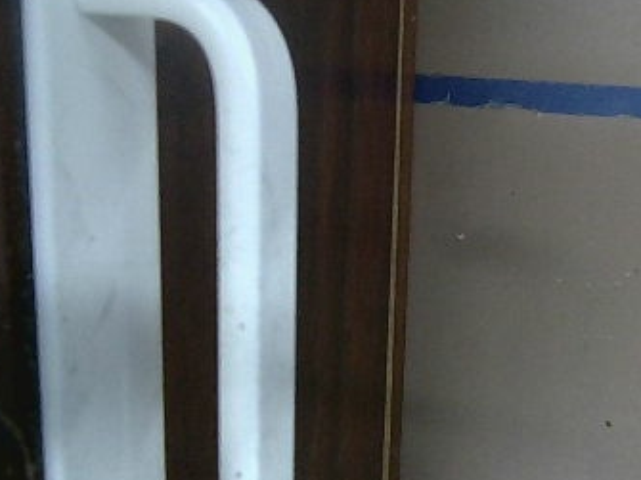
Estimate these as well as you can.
1. Assess if the point at <31, 404> is at a larger distance from the camera than the point at <559, 440>. Answer yes or no.
no
